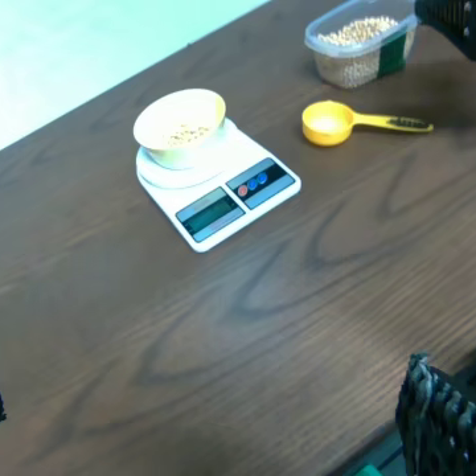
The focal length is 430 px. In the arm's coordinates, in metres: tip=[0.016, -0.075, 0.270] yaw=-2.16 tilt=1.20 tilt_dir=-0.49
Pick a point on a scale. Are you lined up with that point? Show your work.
Scale: at (213, 197)
Where the gripper would land if lowered vertically: below the picture
Gap right in the picture ≈ -0.049 m
Gap up in the picture ≈ 0.347 m
Picture right, in the arm's axes = (cos(yaw), sin(yaw)) = (cos(-2.16), sin(-2.16)) = (-0.556, -0.831)
Picture up, in the arm's axes = (-sin(yaw), cos(yaw)) = (0.831, -0.556)
Move = gap right · picture right + gap up · picture up = -0.049 · (-0.556, -0.831) + 0.347 · (0.831, -0.556) = (0.316, -0.152) m
New position = tip + move = (0.016, -0.075) + (0.316, -0.152) = (0.332, -0.227) m
Distance to move = √(0.316² + (-0.152)²) = 0.351 m
Lined up (within 0.02 m)? 0.351 ≥ 0.02, so no
